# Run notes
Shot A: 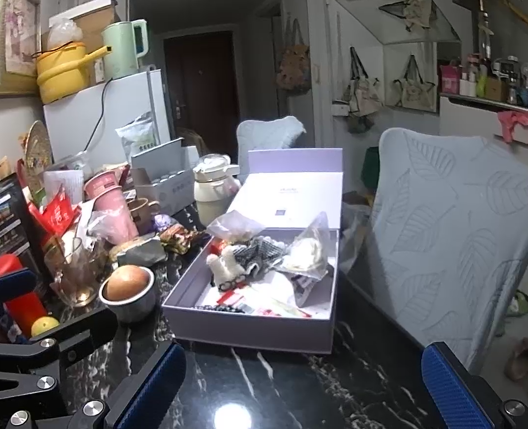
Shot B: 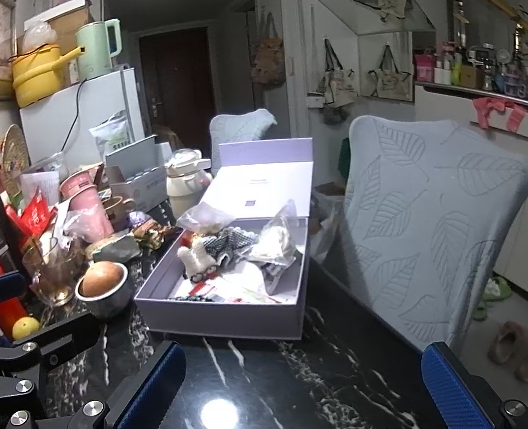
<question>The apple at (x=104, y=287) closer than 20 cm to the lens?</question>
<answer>no</answer>
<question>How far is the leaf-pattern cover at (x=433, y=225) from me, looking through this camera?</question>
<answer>52.1 cm</answer>
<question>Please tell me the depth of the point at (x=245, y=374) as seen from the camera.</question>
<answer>31.0 cm</answer>
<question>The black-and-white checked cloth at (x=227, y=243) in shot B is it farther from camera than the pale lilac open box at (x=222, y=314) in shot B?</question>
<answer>yes</answer>
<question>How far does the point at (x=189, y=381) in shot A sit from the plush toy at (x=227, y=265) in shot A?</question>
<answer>19.3 cm</answer>
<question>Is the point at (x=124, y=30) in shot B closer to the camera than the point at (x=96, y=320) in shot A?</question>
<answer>no</answer>
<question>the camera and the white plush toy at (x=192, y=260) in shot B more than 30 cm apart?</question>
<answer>yes</answer>
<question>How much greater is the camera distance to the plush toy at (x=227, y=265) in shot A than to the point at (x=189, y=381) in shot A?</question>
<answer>14.5 cm</answer>
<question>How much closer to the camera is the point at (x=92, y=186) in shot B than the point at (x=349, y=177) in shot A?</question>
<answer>173.0 cm</answer>
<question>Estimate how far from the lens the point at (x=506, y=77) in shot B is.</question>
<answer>111.1 cm</answer>
